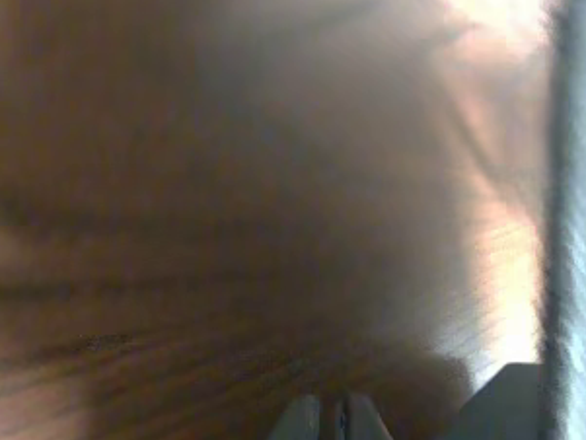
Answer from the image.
closer one? the surface at (2, 388) / the surface at (172, 24)
=> the surface at (2, 388)
How far does the camera sit from the surface at (308, 10) in cm? A rough figure will do.
=> ~21 cm
camera to the surface at (240, 131) distance pls
In cm, please. A rough figure will do.
=> ~18 cm
how far away is the surface at (479, 337) from the camera in this shot
In cm, please. A rough figure will do.
=> ~28 cm
What's the depth to the surface at (219, 289) in cm? A rough figure will do.
=> ~17 cm
how far away is the surface at (242, 265) from the camera in this shot
In cm, please. A rough figure will do.
=> ~17 cm
